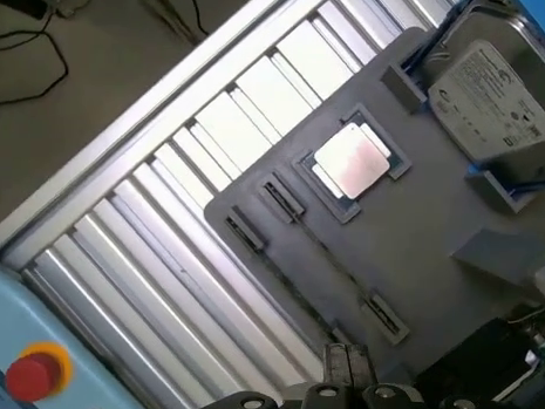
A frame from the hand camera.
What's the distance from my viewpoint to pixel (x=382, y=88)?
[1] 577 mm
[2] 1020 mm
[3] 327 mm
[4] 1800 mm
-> [3]
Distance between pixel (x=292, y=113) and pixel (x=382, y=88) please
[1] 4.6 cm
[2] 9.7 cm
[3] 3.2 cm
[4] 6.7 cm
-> [4]
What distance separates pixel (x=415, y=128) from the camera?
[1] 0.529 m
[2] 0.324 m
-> [2]
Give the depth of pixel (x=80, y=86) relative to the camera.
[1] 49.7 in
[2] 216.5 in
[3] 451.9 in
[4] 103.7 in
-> [1]
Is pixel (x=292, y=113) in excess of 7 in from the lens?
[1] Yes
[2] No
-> [1]
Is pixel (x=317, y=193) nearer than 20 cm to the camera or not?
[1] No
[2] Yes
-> [1]
